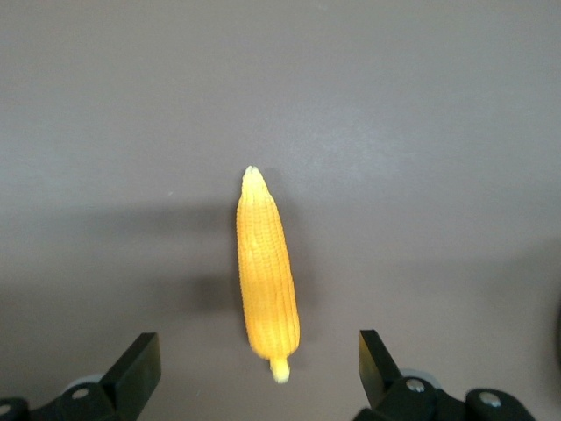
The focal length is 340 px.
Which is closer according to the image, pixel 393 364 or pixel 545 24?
pixel 393 364

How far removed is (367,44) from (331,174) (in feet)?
0.43

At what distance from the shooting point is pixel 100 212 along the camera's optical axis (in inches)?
13.34

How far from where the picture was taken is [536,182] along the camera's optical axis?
338mm

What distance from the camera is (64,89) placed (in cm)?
32.8

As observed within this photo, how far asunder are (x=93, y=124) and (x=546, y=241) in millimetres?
471

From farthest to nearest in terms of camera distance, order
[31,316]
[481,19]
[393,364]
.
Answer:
[31,316]
[481,19]
[393,364]

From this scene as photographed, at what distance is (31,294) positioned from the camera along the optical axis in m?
0.34

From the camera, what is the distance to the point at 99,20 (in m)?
0.32

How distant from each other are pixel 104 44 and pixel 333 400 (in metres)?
0.43

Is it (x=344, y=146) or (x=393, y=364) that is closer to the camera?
(x=393, y=364)

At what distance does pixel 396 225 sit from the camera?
341mm

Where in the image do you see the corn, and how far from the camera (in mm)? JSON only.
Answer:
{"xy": [266, 269], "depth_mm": 297}

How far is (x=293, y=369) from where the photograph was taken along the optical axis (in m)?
0.35

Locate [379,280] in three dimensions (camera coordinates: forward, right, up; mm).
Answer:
(346, 98, -70)

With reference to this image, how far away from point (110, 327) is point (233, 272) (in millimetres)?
142

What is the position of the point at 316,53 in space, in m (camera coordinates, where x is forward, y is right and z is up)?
(0.327, 0.033, 0.153)

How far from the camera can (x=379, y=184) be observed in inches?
13.30
